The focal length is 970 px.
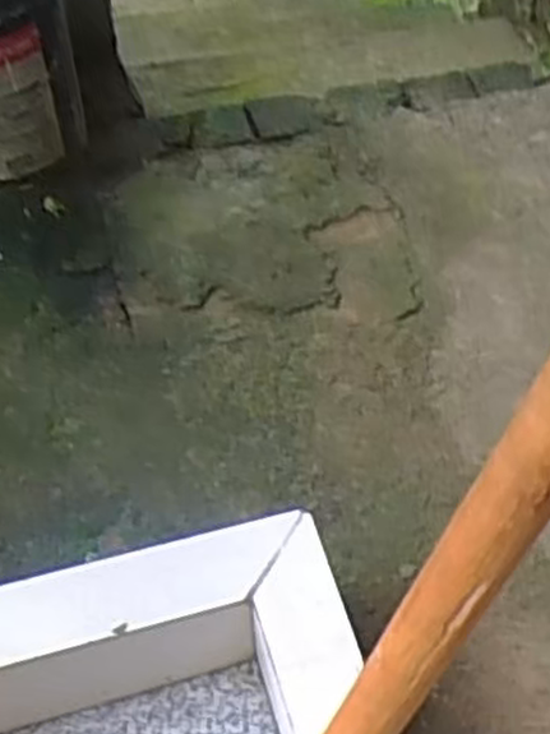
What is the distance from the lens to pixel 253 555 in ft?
3.259

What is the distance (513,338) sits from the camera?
143.7 cm

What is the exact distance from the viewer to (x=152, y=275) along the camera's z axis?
5.123 ft

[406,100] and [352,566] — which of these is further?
[406,100]

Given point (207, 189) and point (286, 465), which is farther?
point (207, 189)

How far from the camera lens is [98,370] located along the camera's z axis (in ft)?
4.703

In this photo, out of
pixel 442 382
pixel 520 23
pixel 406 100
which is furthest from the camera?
pixel 520 23

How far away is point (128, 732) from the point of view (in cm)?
105.0

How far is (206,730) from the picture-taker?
1045 mm

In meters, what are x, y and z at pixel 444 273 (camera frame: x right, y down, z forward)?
(0.275, -0.148, 1.585)

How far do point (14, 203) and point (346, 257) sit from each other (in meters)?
0.543

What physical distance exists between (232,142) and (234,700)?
1045 millimetres

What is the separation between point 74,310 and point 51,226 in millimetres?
173

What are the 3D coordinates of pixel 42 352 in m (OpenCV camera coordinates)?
(-0.337, -0.017, 1.457)

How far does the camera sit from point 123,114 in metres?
1.794

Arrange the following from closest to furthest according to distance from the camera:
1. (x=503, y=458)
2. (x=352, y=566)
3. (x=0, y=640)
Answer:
(x=503, y=458)
(x=0, y=640)
(x=352, y=566)

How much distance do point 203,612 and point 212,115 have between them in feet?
3.630

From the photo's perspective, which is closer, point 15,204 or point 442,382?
point 442,382

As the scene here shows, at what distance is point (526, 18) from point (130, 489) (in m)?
1.517

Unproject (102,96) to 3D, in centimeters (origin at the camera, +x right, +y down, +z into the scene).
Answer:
(-29.2, -45.7, 176.8)

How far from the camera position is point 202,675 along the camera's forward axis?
3.553ft

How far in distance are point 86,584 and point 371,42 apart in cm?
158.3

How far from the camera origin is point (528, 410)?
0.271 meters
